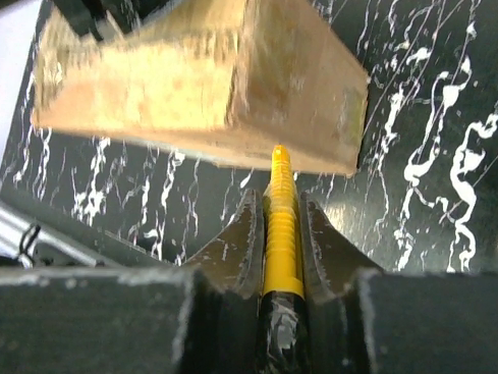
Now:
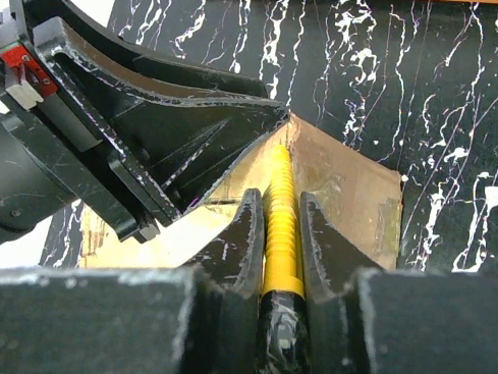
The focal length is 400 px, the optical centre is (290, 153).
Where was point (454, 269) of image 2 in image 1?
[409, 166]
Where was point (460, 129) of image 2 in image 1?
[424, 31]
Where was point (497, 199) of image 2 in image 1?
[454, 98]
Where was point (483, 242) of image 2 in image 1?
[437, 139]
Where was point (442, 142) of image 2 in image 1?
[406, 43]
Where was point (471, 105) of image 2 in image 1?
[436, 6]
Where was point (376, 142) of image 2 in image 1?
hidden
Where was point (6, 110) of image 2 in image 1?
out of view
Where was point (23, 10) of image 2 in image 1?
out of view
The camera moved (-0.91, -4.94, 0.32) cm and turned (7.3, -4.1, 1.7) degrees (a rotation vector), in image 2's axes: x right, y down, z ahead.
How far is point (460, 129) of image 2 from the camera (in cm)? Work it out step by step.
In image 1: (424, 31)
Lens distortion: small
With the camera's turn undone = (424, 31) rotated by (-7.3, 4.1, -1.7) degrees = (449, 78)
Disparity in y = 78 − 129 = -51 px
Pixels from centre = 78 − 153 = -75 px
Depth = (focal length × move down − pixels from centre × move ahead) ÷ disparity = (400 × (-4.94) − (-75) × 0.32) ÷ (-51) = (-1976 − (-24)) ÷ (-51) = -1952 ÷ (-51) = 38.3 cm
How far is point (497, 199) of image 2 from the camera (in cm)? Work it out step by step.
In image 1: (454, 98)
Lens distortion: small
With the camera's turn undone = (454, 98) rotated by (-7.3, 4.1, -1.7) degrees = (486, 143)
Disparity in y = 143 − 199 = -56 px
Pixels from centre = 143 − 153 = -10 px
Depth = (focal length × move down − pixels from centre × move ahead) ÷ disparity = (400 × (-4.94) − (-10) × 0.32) ÷ (-56) = (-1976 − (-3.2)) ÷ (-56) = -1972.8 ÷ (-56) = 35.2 cm
